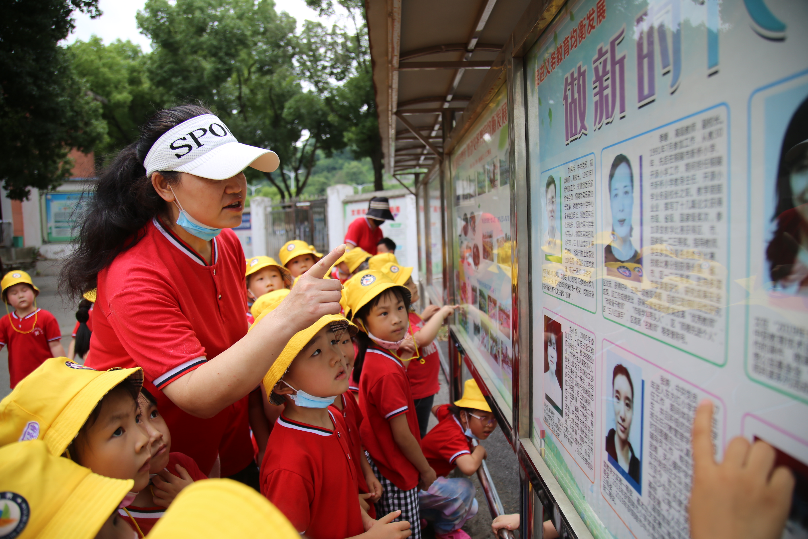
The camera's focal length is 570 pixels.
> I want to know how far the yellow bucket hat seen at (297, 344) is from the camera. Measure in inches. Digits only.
48.6
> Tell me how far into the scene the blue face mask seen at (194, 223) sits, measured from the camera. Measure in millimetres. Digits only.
1119
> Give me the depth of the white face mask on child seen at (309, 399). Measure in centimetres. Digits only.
125.6
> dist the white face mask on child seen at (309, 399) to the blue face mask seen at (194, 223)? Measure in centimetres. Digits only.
45.4
